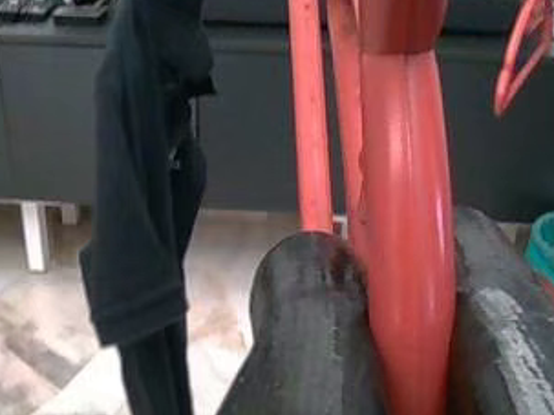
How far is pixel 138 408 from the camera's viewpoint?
2.779 ft

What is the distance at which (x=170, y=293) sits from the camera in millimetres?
727

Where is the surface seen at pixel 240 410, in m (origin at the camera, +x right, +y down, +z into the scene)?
(-0.003, 0.018, 0.063)

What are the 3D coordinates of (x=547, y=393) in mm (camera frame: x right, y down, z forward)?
(22, 15, 59)

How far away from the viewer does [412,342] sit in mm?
69

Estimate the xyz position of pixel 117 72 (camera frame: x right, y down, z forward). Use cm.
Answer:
(-13.6, -11.6, 63.8)

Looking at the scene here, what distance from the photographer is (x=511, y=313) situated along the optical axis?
2.70 inches

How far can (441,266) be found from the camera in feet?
0.233

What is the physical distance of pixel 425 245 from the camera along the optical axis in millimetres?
71

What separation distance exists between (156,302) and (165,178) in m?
0.123

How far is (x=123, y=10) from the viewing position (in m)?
0.628

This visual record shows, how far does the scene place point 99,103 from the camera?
649 millimetres

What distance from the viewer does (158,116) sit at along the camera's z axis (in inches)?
26.36

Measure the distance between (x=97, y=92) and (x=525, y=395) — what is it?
62.5 centimetres

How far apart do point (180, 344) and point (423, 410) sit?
2.560ft
